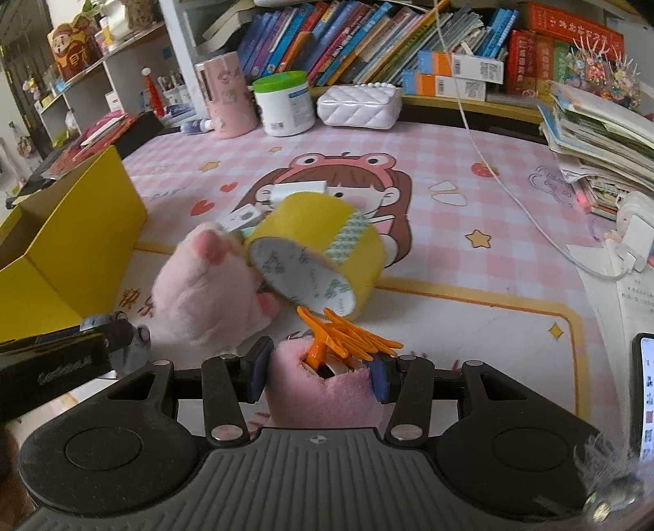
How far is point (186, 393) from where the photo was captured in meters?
0.085

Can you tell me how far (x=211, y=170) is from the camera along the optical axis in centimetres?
43.6

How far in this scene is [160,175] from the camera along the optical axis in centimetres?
47.8

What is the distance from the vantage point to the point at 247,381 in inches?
3.70

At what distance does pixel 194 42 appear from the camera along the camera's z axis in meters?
0.484

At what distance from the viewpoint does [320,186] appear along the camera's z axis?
0.269 metres

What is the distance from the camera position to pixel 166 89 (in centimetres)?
75.5

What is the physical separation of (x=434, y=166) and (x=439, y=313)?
0.717 feet

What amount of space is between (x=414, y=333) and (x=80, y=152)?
35.09 inches

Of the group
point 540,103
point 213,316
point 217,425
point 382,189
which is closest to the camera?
point 217,425

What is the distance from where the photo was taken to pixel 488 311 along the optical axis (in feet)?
0.662

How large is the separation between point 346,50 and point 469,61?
23.3cm

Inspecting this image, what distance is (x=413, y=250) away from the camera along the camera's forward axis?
10.07 inches

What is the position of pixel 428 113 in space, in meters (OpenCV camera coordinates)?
(0.193, -0.269, 0.445)

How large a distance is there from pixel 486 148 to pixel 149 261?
467 mm

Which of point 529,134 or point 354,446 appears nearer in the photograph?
point 354,446

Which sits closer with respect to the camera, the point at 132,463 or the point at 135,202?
the point at 132,463

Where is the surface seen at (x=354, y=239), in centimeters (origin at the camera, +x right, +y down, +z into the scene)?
(2.2, -1.9, 17.6)

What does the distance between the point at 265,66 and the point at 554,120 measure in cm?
55.6

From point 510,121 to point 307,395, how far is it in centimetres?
52.9

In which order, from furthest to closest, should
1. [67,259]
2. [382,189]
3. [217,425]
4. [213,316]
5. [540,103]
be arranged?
[540,103] > [382,189] > [67,259] > [213,316] > [217,425]

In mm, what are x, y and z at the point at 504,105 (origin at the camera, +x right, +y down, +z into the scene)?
(319, -283, 388)
